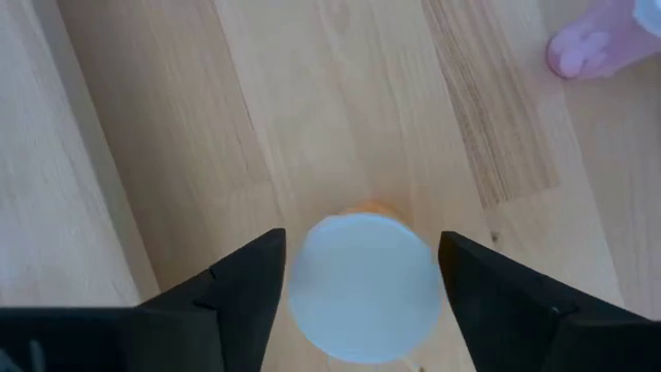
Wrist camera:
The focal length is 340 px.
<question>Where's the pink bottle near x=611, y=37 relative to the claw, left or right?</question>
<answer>right</answer>
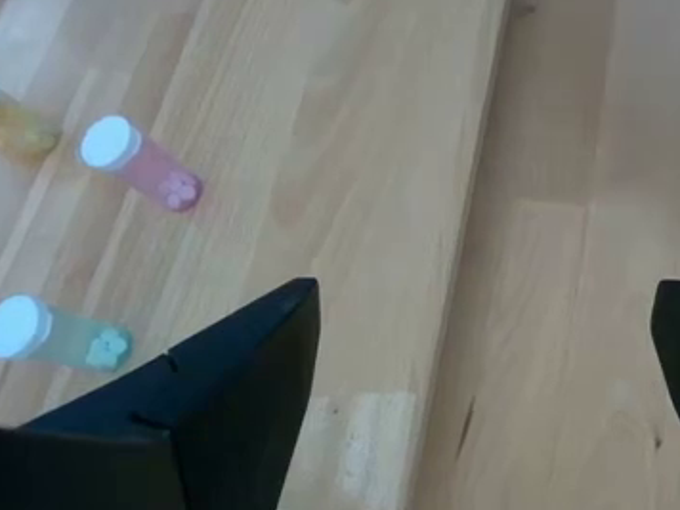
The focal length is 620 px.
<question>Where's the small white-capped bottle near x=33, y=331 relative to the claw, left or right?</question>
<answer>left</answer>
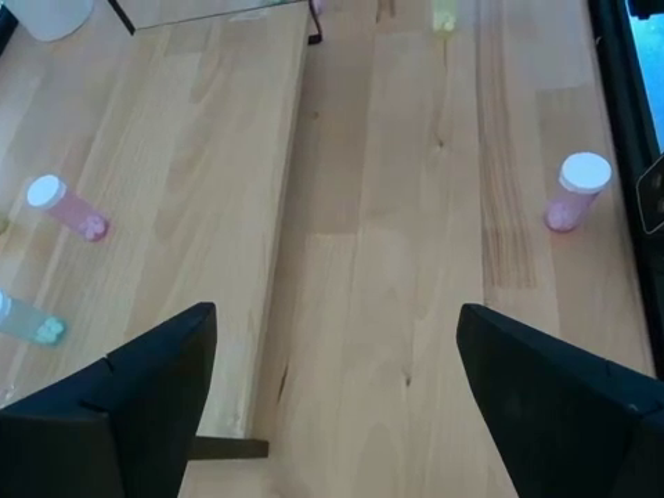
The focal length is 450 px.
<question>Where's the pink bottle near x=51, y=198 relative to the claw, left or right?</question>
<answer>left</answer>
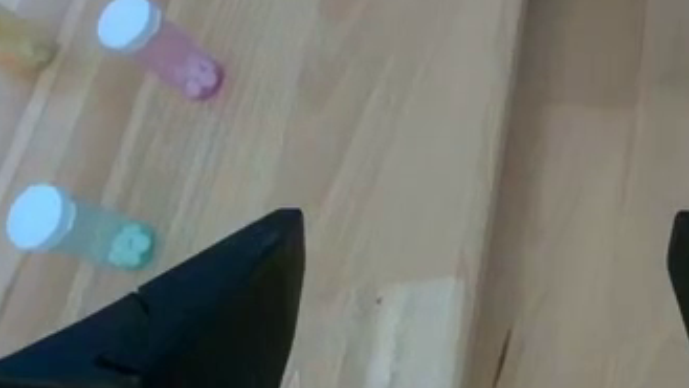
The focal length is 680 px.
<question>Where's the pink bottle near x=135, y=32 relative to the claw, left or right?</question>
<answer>left</answer>
